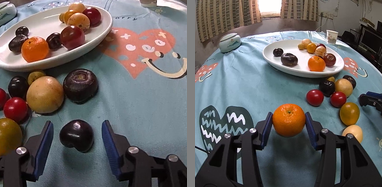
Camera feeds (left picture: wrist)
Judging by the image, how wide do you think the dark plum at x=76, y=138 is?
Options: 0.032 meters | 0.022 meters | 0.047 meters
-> 0.032 meters
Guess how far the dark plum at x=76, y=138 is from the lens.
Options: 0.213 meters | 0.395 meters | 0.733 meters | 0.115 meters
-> 0.115 meters
